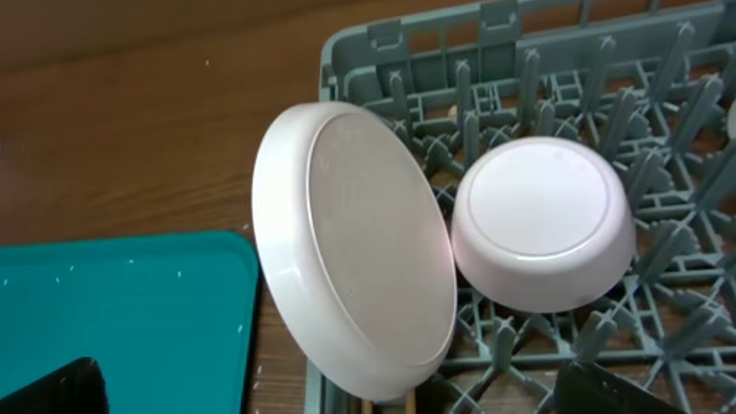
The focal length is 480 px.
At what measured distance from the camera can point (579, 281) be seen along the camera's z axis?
28.8 centimetres

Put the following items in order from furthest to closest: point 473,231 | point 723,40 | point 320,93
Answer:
point 723,40, point 320,93, point 473,231

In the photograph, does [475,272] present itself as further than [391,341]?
Yes

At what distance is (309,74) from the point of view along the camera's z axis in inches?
21.82

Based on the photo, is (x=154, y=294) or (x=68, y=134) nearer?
(x=154, y=294)

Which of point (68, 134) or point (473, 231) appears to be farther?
point (68, 134)

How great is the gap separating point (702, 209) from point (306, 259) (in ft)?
1.009

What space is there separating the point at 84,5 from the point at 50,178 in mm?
240

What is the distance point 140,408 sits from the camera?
1.238ft

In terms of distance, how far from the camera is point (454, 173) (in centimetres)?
43.4

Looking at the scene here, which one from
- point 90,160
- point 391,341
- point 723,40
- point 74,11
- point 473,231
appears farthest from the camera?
point 74,11

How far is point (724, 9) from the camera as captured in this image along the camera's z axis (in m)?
0.404

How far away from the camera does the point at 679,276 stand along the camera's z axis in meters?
0.345

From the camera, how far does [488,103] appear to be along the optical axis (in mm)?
459

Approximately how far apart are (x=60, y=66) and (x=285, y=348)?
0.587 m

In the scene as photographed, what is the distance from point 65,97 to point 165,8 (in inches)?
7.56

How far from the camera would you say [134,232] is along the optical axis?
48.1cm

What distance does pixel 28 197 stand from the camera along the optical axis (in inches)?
21.35

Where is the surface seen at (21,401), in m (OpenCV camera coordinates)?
(-0.053, 0.030, 0.068)

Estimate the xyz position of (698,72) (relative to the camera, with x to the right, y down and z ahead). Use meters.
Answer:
(0.288, -0.117, 0.438)

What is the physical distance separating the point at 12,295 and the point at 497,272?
0.481 meters

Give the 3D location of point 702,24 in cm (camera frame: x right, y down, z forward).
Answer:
(27.2, -14.9, 41.0)

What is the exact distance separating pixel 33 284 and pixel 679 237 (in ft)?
1.841
